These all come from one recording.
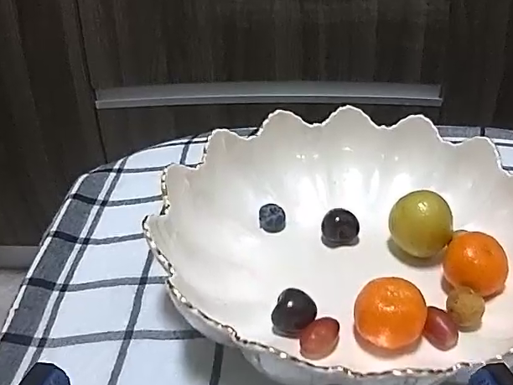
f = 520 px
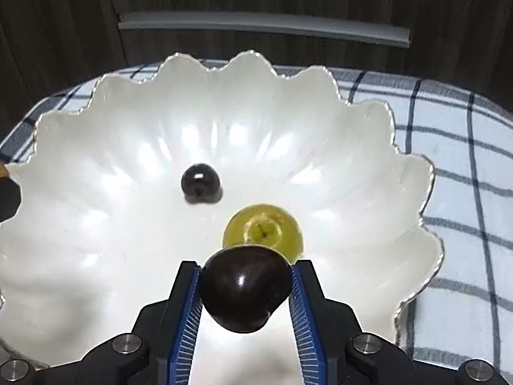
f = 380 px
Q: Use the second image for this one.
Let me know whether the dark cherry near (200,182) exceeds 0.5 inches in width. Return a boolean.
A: True
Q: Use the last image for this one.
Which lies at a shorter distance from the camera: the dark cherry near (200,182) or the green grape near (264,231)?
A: The green grape is closest.
